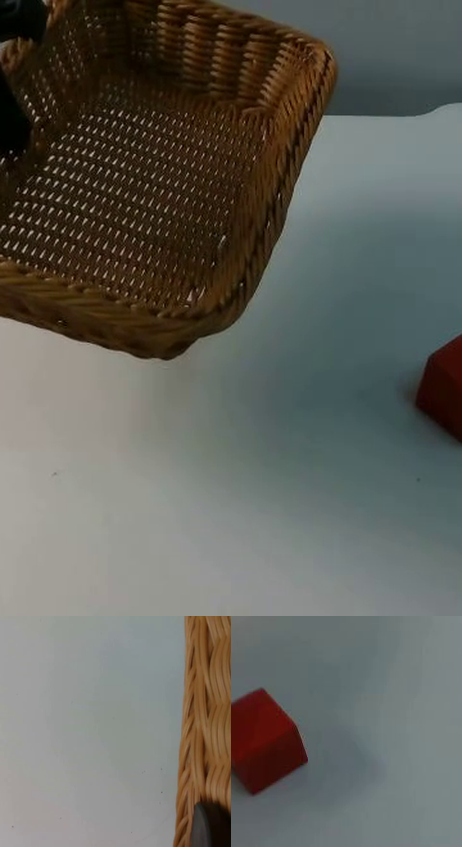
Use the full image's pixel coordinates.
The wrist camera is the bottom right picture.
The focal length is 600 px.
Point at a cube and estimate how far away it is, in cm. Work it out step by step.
Position in the image: (256, 740)
Endpoints: (234, 700), (280, 778)
Apparent size = sqrt((280 - 234)^2 + (778 - 700)^2) = 91 px
Actual size ≈ 6.6 cm
Distance from the camera = focal length * actual size / apparent size = 600 * 6.6 / 91 = 43.5 cm
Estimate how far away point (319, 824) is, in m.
0.432
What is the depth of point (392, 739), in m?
0.473
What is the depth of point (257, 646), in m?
0.541
